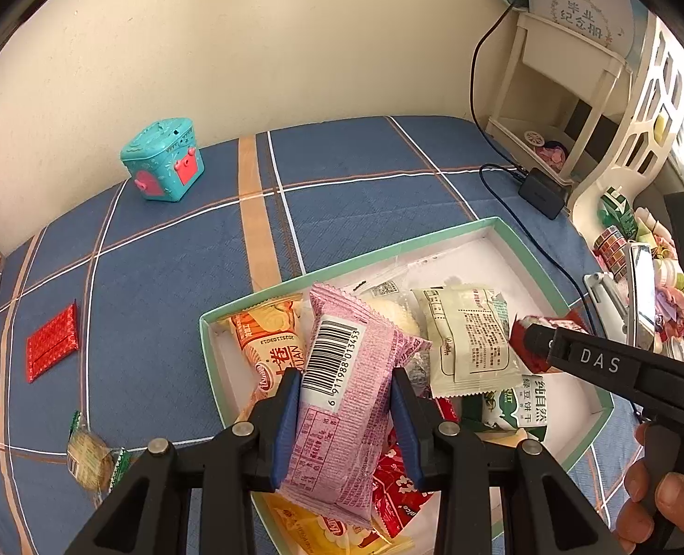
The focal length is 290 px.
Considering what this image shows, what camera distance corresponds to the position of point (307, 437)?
99 millimetres

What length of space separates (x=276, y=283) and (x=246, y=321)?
0.062m

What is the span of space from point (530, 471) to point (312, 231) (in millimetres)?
248

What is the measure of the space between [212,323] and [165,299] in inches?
2.87

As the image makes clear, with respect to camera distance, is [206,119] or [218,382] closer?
[218,382]

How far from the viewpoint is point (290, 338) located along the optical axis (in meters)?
0.169

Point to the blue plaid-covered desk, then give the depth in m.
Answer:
(167,272), 0.238 m

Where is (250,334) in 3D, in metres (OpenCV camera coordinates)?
(-0.057, 0.035, 0.169)

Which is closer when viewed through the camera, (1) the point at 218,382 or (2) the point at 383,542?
(2) the point at 383,542

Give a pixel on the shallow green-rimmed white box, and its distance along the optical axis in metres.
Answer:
(492, 226), 0.263 metres

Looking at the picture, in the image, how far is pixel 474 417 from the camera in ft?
0.537

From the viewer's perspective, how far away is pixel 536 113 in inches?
19.50

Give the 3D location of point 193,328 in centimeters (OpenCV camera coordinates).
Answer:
(-12.3, 4.0, 21.0)

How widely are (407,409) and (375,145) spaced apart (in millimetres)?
359

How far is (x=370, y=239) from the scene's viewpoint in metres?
0.263

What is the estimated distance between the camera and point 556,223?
312 millimetres

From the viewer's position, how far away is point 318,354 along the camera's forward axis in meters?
0.112

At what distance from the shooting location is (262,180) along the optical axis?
1.007 feet

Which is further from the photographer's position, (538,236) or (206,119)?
(206,119)
